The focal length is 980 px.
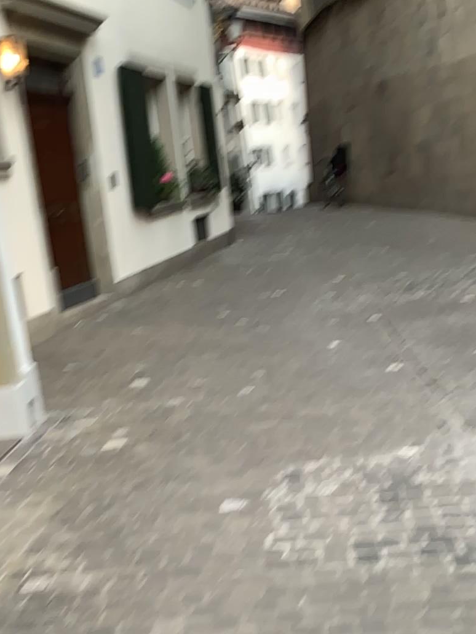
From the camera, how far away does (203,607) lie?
127 inches

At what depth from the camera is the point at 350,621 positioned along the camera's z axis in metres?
3.02

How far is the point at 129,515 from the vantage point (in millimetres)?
4143

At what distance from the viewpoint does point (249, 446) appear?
4.93 m

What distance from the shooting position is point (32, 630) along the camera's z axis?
3.19 m

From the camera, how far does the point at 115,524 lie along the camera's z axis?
406 centimetres

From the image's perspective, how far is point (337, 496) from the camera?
4.14 metres
